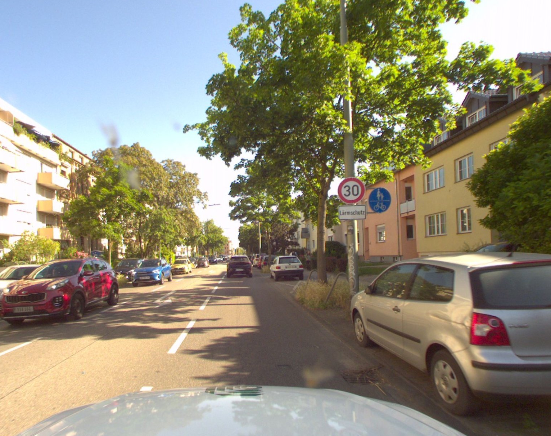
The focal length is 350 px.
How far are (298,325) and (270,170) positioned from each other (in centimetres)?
504

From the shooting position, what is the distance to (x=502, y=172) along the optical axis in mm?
8934

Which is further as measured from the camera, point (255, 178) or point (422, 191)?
point (422, 191)

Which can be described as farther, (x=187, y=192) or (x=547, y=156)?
(x=187, y=192)

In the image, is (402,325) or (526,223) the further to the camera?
(526,223)

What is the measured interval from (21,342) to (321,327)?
19.3 ft

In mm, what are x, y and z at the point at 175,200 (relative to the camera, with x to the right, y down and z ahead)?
(-12000, -2017, 40598)

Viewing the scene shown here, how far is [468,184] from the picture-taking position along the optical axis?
9158 mm

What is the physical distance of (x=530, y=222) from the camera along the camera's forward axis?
8207 mm

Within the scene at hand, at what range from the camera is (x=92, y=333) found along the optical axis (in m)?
6.31

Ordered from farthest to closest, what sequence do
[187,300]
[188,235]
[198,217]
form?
1. [188,235]
2. [198,217]
3. [187,300]

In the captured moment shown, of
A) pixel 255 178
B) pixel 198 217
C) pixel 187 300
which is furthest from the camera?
pixel 198 217

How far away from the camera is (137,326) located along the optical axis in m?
6.94

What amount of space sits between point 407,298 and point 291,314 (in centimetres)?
501

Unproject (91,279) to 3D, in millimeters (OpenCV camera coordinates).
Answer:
(-5360, 1719, 9383)

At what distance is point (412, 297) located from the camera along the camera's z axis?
13.8ft

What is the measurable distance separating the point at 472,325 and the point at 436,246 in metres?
23.9

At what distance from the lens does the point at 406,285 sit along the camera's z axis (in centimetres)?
439

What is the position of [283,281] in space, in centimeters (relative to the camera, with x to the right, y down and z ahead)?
(34, 343, 1898)

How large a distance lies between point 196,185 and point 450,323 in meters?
43.3

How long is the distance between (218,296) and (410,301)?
9283mm

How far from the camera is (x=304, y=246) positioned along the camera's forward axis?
2936 inches

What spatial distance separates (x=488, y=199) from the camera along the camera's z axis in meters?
9.19
